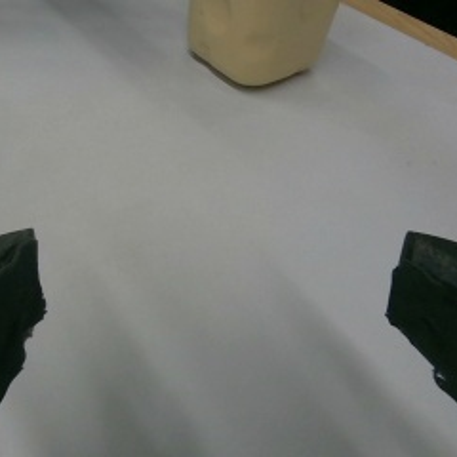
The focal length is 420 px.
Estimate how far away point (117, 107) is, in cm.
27.3
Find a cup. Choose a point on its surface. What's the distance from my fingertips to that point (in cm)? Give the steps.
Where the fingertips would meet: pixel (205, 252), depth ~ 11.2 cm
Cup: pixel (259, 33), depth ~ 26.1 cm
Ahead = object depth - fingertip depth = 26.1 - 11.2 = 14.9 cm
Right of the fingertips ~ 4.7 cm
Down from the fingertips ~ -13.0 cm
Total distance = sqrt(ahead**2 + right**2 + down**2) = sqrt(14.9**2 + 4.7**2 + (-13.0)**2) = 20.3 cm
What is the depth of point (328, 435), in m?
0.153
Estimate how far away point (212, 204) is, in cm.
22.4
